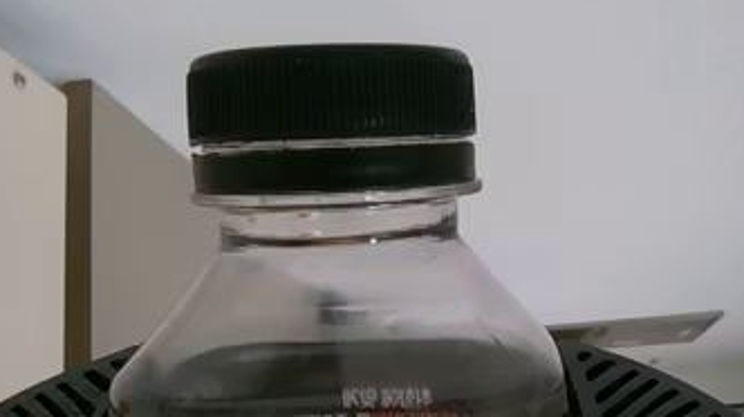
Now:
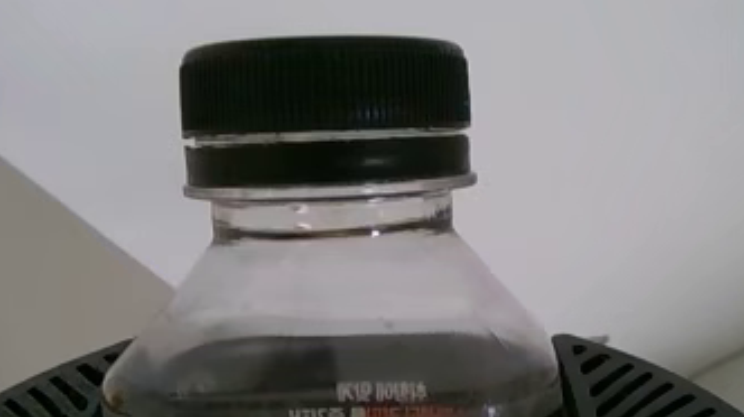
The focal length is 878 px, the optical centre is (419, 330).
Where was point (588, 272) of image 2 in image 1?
[699, 251]
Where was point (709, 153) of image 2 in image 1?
out of view
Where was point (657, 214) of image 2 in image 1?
out of view
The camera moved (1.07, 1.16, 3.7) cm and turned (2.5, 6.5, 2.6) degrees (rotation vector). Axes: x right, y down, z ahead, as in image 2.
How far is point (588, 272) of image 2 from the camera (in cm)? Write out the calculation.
Same point in image 1: (699, 251)
Lens distortion: small
Without the rotation = (699, 251) rotated by (-2.5, -6.5, -2.6) degrees = (589, 281)
Disparity in y = 281 - 272 = 9 px, too small to triangulate
Depth: about 121.3 cm
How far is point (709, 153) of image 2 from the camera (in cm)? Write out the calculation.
Same point in image 1: out of view, so can't triangulate
Depth: about 96.8 cm
